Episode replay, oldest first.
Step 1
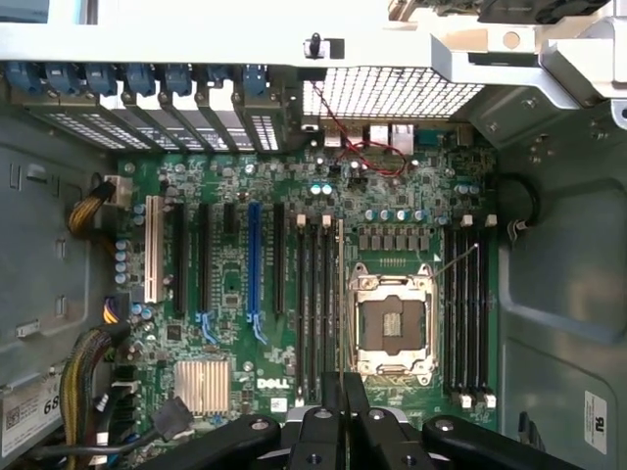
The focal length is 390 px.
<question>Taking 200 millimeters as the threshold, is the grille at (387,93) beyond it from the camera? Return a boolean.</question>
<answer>true</answer>
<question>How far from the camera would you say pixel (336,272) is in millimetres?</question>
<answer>326</answer>
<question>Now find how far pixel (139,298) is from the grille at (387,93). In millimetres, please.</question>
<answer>249</answer>
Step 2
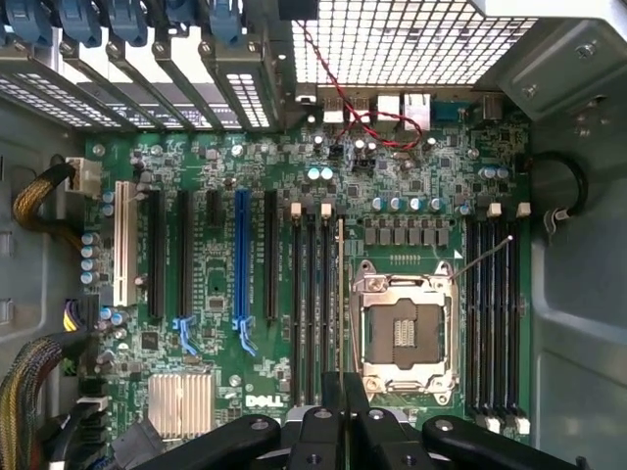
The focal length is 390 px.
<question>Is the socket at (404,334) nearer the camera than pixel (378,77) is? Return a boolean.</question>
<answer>false</answer>
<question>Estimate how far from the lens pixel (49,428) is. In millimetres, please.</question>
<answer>258</answer>
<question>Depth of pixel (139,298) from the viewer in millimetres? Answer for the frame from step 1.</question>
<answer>318</answer>
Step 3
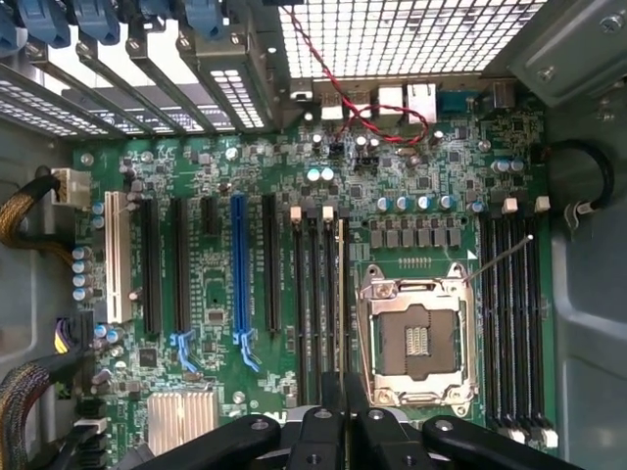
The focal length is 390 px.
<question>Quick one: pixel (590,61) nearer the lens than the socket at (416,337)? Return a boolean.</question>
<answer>true</answer>
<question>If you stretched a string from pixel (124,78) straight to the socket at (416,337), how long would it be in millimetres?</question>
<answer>224</answer>
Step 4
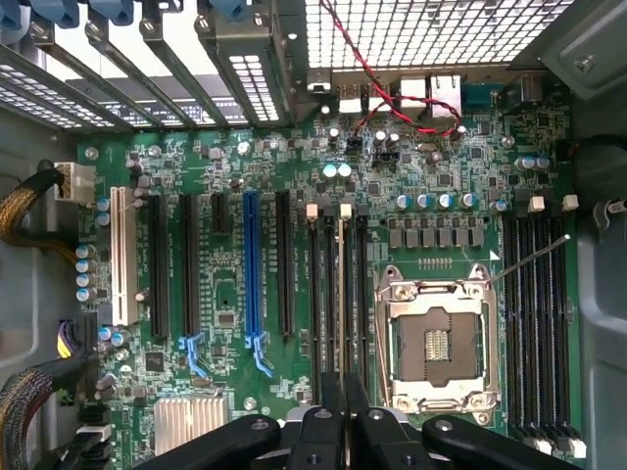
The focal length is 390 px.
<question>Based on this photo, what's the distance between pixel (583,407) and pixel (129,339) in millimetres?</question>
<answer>294</answer>
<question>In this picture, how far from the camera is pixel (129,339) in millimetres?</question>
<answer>250</answer>
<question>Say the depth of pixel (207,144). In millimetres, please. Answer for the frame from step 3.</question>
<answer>264</answer>
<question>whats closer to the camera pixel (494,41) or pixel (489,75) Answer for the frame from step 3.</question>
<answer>pixel (494,41)</answer>
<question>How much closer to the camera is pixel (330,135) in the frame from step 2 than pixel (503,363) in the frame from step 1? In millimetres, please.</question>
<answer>43</answer>
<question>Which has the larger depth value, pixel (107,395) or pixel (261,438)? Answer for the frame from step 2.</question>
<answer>pixel (107,395)</answer>
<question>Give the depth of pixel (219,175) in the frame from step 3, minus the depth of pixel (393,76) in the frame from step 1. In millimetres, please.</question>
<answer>42</answer>
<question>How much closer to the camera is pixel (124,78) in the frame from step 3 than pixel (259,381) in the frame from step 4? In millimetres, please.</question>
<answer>74</answer>
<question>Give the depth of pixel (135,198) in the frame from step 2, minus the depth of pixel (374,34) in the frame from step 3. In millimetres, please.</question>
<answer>89</answer>
